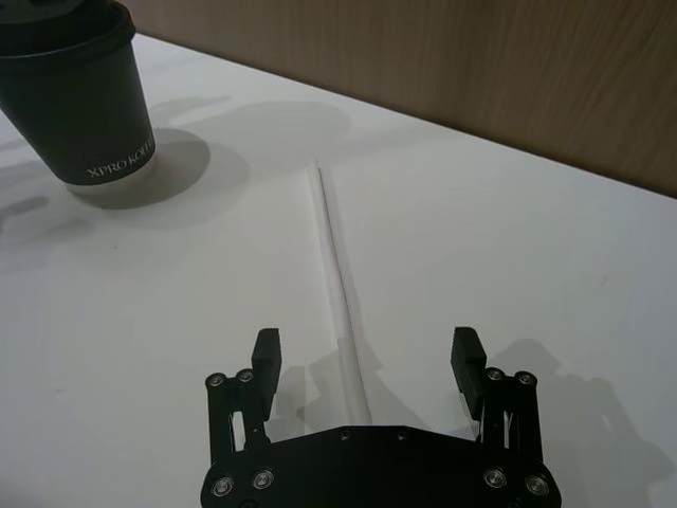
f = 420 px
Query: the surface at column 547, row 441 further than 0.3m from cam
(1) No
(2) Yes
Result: (1)
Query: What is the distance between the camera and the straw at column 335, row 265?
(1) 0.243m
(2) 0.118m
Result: (1)
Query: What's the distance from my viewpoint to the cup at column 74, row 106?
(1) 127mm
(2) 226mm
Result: (2)
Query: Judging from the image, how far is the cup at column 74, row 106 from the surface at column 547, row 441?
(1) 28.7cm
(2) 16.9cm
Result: (1)
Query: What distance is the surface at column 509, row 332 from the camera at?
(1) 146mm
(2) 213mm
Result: (2)
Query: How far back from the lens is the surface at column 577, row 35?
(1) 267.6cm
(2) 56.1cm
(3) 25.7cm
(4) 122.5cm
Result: (3)
